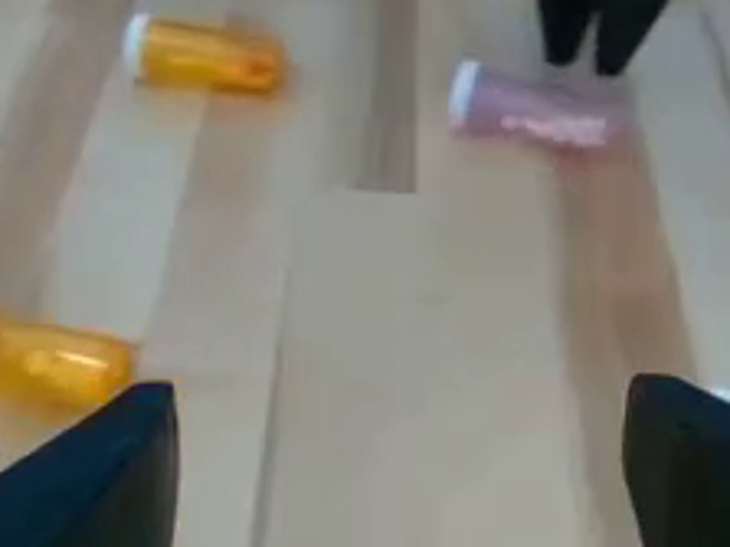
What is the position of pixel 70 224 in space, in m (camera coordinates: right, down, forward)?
(-0.109, -0.018, 0.384)

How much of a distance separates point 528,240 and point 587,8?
0.386 ft

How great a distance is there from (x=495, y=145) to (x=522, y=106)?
0.028m

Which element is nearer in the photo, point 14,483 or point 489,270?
point 14,483

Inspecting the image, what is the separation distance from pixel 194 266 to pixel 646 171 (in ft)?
0.586

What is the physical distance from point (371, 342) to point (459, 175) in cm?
9.3

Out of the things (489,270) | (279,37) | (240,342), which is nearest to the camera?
(240,342)

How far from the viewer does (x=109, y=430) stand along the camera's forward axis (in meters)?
0.091

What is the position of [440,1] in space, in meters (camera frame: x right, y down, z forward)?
(0.035, -0.129, 0.503)

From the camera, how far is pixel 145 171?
407 millimetres

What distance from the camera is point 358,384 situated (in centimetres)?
33.7

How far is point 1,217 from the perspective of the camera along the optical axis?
0.385 metres

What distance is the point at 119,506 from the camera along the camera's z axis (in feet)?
0.269

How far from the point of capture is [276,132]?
0.428 metres

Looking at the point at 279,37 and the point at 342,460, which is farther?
the point at 279,37

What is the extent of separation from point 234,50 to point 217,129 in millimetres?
36

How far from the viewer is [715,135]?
43.6cm

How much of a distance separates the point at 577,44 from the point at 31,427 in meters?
0.271

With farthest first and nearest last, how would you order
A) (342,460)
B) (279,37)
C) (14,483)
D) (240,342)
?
(279,37) > (240,342) > (342,460) > (14,483)

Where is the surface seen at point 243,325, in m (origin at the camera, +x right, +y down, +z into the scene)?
(-0.041, 0.017, 0.353)

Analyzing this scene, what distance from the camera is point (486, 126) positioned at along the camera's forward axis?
43.4cm

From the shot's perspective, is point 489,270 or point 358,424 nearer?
point 358,424

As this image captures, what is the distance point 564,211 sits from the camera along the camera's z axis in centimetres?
39.9
